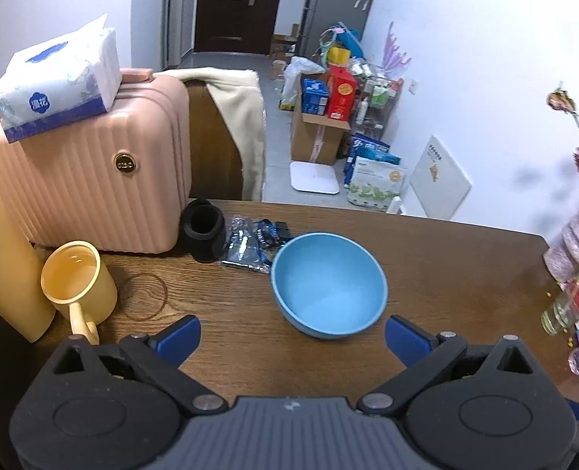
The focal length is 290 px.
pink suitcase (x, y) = (97, 170)
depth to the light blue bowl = 0.41 m
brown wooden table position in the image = (450, 267)
